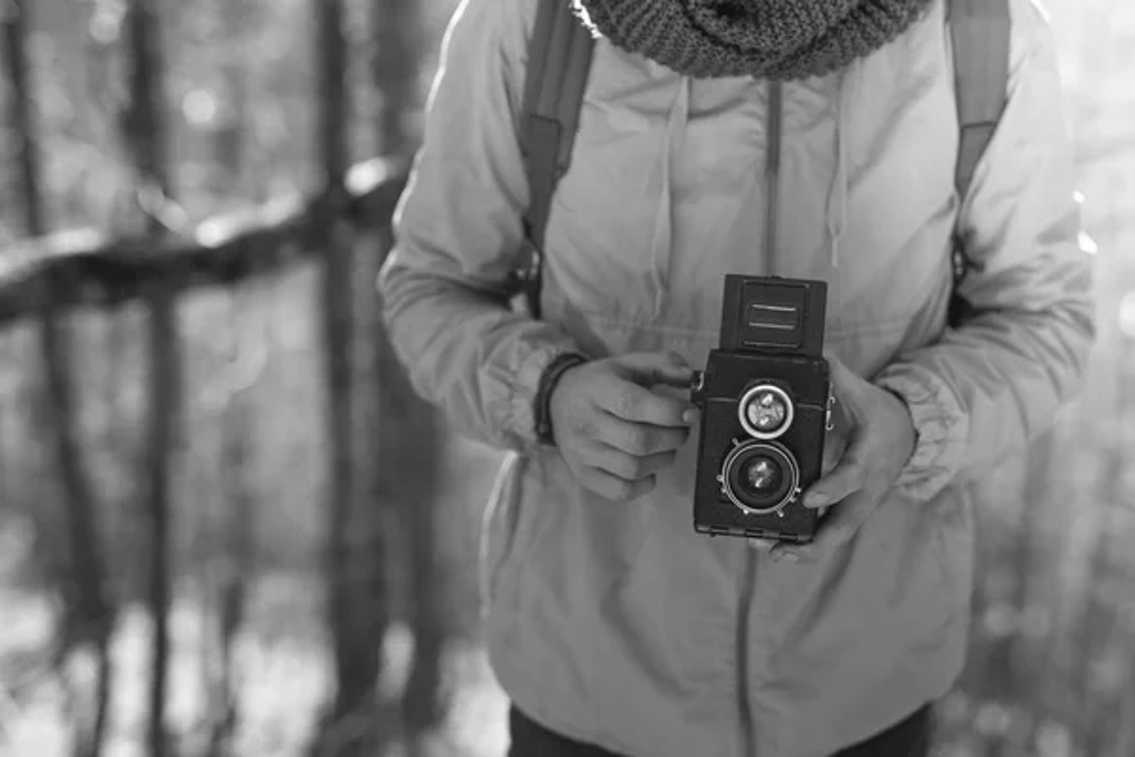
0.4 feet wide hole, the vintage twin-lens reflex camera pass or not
yep
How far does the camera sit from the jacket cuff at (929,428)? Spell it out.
five feet
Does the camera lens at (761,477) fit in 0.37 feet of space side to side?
yep
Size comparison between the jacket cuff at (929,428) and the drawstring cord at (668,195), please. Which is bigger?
the drawstring cord
